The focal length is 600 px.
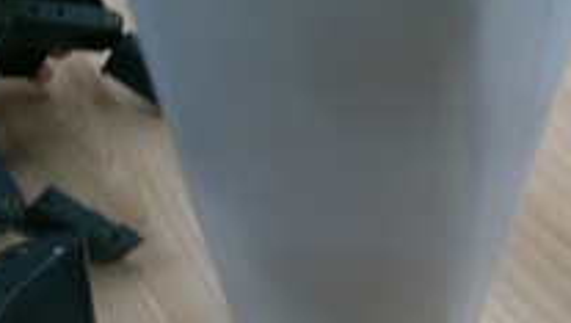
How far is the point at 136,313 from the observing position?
0.23 metres

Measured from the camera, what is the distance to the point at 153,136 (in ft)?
0.94

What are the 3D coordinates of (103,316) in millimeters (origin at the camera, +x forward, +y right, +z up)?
(228, -69, -59)

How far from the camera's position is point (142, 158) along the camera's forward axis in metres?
0.28

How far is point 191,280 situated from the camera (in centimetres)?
23.4

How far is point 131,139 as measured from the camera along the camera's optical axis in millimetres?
287

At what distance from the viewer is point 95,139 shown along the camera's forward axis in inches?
11.41

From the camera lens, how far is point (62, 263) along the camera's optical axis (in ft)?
0.26

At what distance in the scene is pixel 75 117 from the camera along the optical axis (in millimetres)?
301

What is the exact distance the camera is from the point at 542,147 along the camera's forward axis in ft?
0.85
